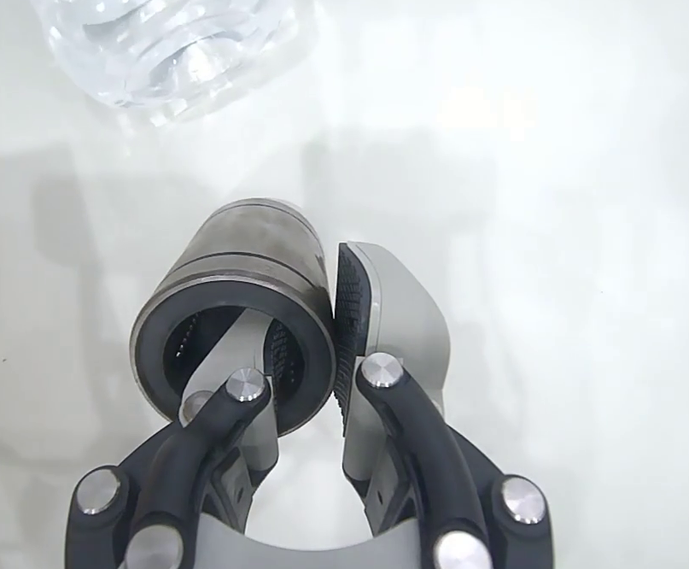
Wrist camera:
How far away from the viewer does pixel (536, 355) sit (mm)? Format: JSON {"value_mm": 189}
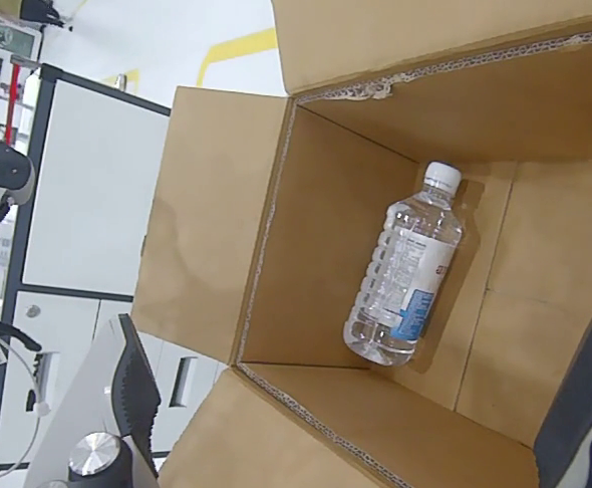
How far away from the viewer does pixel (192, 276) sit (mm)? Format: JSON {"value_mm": 447}
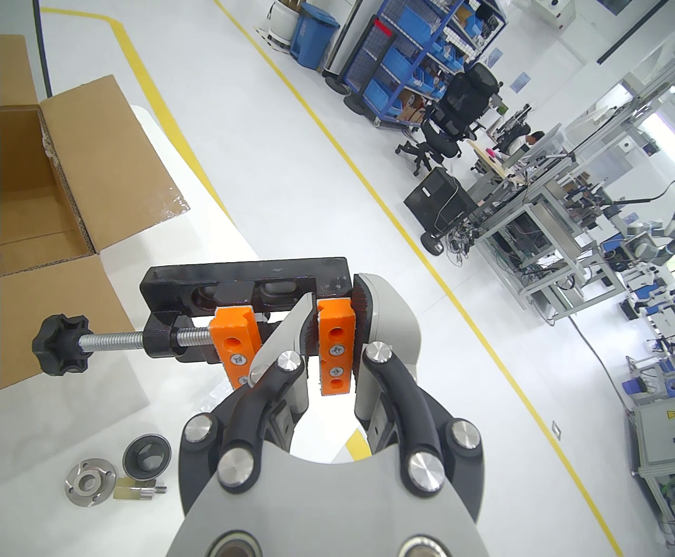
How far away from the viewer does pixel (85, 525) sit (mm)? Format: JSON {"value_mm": 267}
